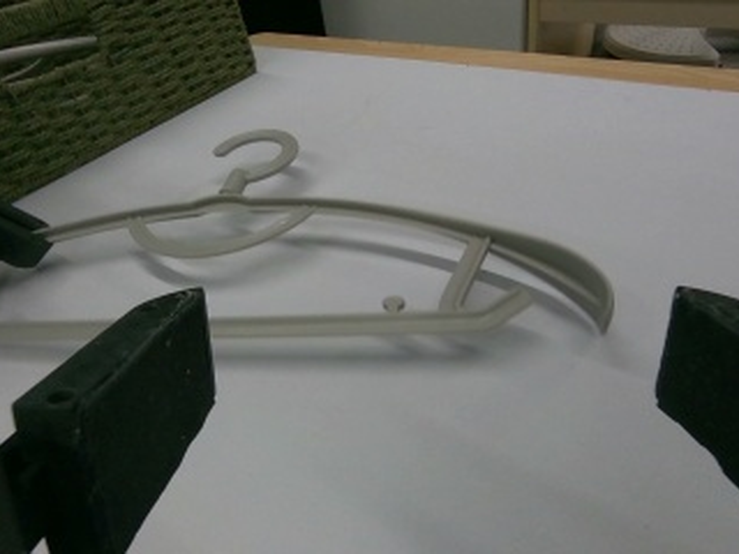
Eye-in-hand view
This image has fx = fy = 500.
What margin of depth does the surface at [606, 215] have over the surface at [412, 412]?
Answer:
69 mm
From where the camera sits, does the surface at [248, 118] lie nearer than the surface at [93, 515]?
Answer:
Nope
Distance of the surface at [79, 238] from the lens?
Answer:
337 mm
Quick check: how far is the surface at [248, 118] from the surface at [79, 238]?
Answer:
177 mm
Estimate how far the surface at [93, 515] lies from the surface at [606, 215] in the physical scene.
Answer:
267 mm
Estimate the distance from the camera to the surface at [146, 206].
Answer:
355 mm
